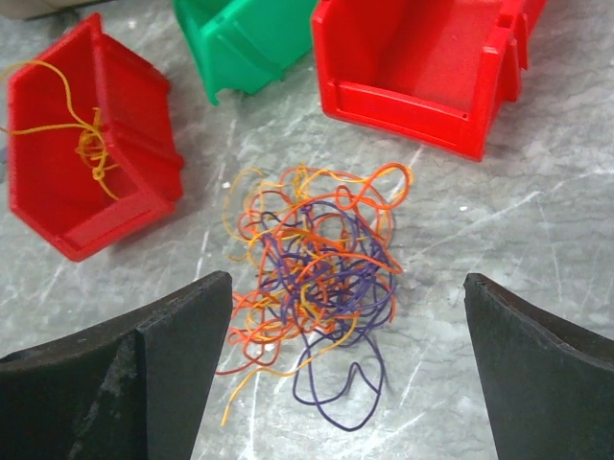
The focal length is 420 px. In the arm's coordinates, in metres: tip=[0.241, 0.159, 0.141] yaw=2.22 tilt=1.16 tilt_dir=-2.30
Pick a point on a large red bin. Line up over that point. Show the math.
Large red bin: pixel (423, 61)
Where the gripper would land: (436, 304)
Error right in the picture: about 0.000 m
Error up in the picture: about 0.177 m
Picture right, in the arm's axes = (cos(yaw), sin(yaw)) = (cos(2.22), sin(2.22)) = (-0.605, 0.797)
Picture up, in the arm's axes = (-sin(yaw), cos(yaw)) = (-0.797, -0.605)
Move = error right * picture right + error up * picture up = 0.000 * (-0.605, 0.797) + 0.177 * (-0.797, -0.605) = (-0.141, -0.107) m
Goal = tip + move = (0.241, 0.159) + (-0.141, -0.107) = (0.100, 0.052) m
Length of the move = sqrt((-0.141)^2 + (-0.107)^2) = 0.177 m
Lined up to begin with (within 0.02 m)? 0.177 >= 0.02, so no
